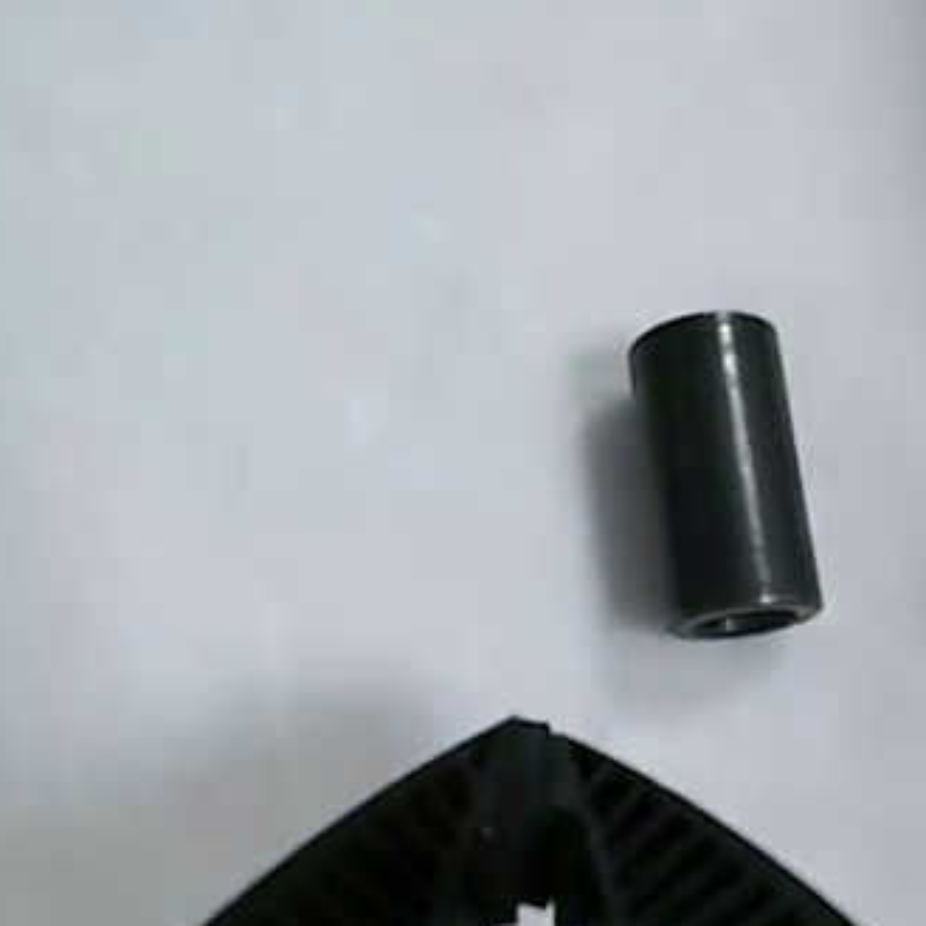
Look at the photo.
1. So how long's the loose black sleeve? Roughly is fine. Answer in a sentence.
That's around 40 millimetres.
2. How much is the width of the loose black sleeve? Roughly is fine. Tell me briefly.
Maybe 17 millimetres.
